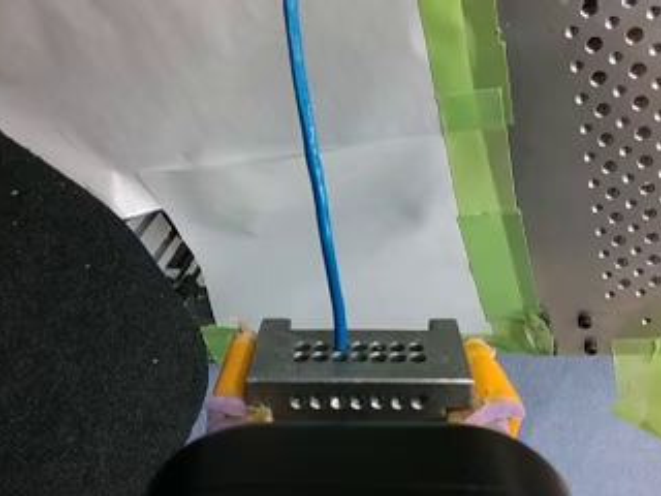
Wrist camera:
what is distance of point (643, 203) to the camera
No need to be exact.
Maybe 0.39 m.

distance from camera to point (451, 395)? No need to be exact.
The depth is 0.11 m.

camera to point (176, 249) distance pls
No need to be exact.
Maybe 0.59 m.

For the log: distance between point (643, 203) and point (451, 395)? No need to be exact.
They're about 0.33 m apart.

